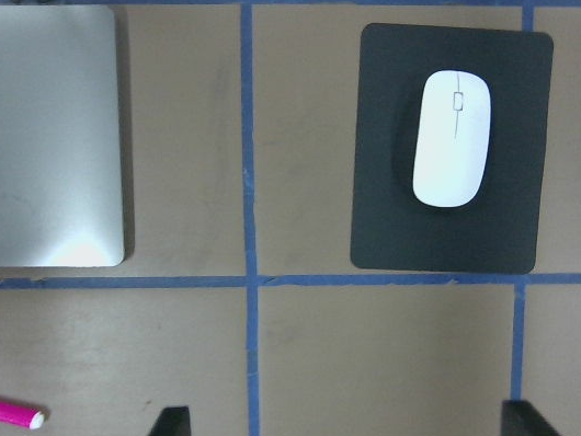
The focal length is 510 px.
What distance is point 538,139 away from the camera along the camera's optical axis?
1.428 feet

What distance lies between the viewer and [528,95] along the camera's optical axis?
0.432 meters

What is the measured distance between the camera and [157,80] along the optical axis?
43.0cm

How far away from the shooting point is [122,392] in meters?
0.452

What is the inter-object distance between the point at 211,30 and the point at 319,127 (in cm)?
12.0

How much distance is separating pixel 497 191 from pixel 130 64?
32.8cm

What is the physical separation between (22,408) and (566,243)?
1.643 ft

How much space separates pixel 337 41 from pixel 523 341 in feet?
1.018

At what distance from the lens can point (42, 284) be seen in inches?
17.48

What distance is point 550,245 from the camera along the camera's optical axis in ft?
1.452

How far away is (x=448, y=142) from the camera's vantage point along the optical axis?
417mm

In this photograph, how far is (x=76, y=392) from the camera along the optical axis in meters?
0.452

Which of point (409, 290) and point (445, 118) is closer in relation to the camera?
point (445, 118)

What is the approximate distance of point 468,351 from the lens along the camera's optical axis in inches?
17.71

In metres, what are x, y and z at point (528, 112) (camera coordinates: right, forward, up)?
(0.204, 0.433, 0.091)

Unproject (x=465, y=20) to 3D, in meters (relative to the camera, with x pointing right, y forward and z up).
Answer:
(0.147, 0.428, 0.166)

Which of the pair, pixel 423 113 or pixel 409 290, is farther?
pixel 409 290

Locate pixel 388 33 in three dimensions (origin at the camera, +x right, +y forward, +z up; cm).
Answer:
(8.2, 42.8, 15.4)

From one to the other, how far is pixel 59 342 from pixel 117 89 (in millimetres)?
224

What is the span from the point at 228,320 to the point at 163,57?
0.229 meters
